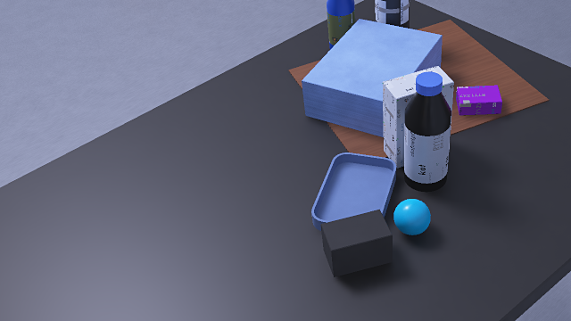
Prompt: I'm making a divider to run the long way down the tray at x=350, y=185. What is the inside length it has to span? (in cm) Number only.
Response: 12.2

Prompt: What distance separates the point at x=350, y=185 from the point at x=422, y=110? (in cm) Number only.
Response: 15.0

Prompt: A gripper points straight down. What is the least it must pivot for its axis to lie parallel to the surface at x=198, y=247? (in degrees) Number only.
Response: 90

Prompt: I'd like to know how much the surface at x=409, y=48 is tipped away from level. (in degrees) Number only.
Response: 0

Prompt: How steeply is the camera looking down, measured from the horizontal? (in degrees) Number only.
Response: 41

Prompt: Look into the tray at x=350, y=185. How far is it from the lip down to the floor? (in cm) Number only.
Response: 1.5

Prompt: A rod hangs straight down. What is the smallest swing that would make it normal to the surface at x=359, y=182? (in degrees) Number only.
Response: 0

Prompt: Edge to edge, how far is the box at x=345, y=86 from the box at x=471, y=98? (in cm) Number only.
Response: 4.7

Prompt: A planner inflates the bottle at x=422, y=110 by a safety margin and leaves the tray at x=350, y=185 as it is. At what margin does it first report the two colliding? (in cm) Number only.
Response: 1.0

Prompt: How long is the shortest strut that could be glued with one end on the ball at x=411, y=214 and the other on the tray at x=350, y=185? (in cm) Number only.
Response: 1.5

